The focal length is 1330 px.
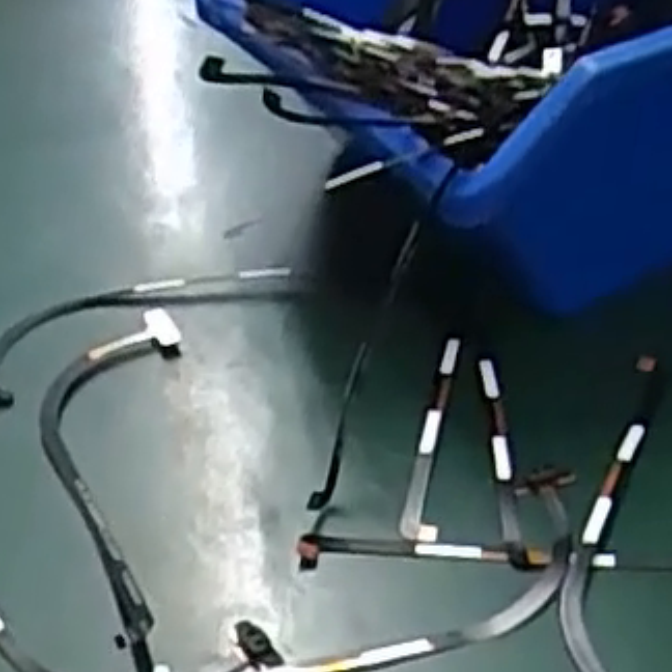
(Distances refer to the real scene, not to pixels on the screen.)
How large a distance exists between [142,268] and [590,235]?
9.5 centimetres

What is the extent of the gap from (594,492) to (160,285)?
10.6cm

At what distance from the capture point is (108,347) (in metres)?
0.256

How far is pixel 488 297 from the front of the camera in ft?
0.807

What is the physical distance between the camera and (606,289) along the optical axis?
25.9cm

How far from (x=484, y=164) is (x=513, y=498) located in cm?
5.5

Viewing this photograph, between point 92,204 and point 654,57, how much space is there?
0.135 meters

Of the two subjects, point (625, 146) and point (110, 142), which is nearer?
point (625, 146)

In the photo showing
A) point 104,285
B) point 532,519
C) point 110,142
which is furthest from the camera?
point 110,142

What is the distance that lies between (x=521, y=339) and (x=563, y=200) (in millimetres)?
34

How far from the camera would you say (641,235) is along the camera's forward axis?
0.250 m

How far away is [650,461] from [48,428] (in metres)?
0.107

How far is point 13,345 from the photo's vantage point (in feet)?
0.854

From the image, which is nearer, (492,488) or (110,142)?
(492,488)

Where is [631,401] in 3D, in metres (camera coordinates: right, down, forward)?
(0.053, 0.012, 0.236)

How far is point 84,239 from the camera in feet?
0.941

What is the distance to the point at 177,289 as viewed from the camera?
27.5 cm

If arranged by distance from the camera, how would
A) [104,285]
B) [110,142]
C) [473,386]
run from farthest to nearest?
[110,142], [104,285], [473,386]

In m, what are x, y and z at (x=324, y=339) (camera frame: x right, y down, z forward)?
(-0.002, 0.001, 0.263)

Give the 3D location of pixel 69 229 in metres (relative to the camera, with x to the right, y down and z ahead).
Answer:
(-0.057, -0.023, 0.290)

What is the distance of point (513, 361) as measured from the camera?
251 mm

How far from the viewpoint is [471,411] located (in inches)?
9.32

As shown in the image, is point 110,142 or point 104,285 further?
point 110,142
